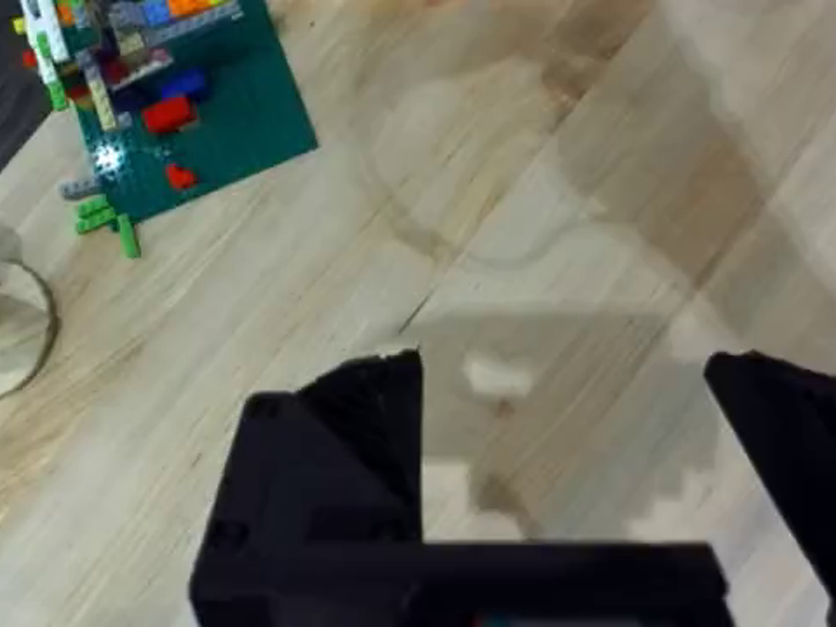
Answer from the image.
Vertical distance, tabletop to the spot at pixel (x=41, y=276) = 0.0 cm
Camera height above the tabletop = 41.3 cm
